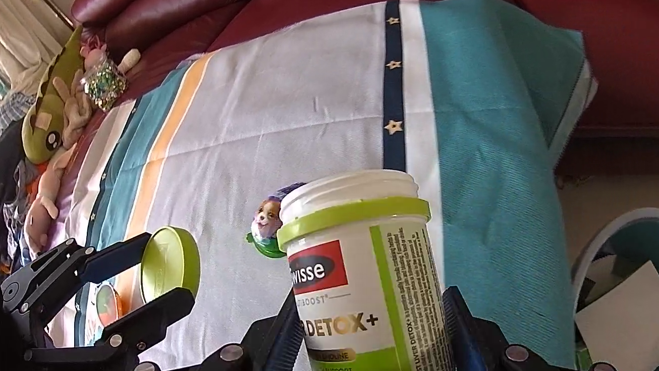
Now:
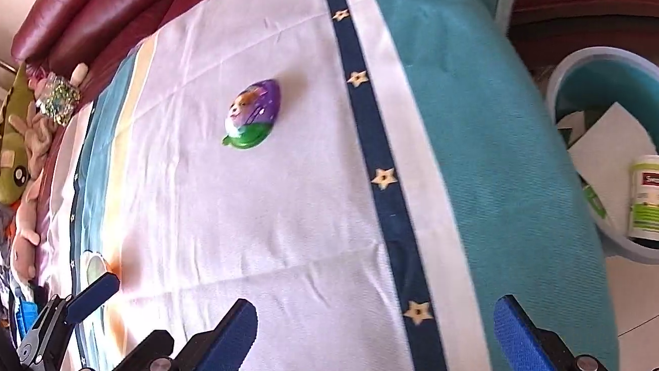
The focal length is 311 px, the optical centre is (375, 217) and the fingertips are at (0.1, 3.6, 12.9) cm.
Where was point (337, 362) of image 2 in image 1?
out of view
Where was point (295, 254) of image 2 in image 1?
out of view
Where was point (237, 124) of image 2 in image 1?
[263, 234]
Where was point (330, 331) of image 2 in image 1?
out of view
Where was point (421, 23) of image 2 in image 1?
[476, 168]
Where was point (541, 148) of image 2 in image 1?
[548, 349]
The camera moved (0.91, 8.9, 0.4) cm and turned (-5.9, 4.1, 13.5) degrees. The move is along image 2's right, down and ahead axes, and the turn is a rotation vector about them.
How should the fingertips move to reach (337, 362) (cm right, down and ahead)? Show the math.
Match in image 1: out of view, so can't triangulate
Depth by eye ≈ 18.7 cm
Right of the camera ≈ -2.5 cm
Down from the camera ≈ 9.5 cm
Offset = (right, down, depth) - fingertips = (-2.5, 9.5, 18.7) - (0.1, 3.6, 12.9) = (-2.6, 5.9, 5.8) cm
Would the fingertips close on that exact spot? no
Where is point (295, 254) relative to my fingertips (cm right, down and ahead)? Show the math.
Match in image 1: out of view, so can't triangulate
Depth by eye ≈ 21.0 cm
Right of the camera = (x - centre x) · depth / focal length = (295 - 375) · 21.0 / 311 = -5.4 cm
Down from the camera = (y - centre y) · depth / focal length = (254 - 217) · 21.0 / 311 = 2.5 cm
Offset = (right, down, depth) - fingertips = (-5.4, 2.5, 21.0) - (0.1, 3.6, 12.9) = (-5.5, -1.1, 8.1) cm
Would the fingertips close on that exact spot? no
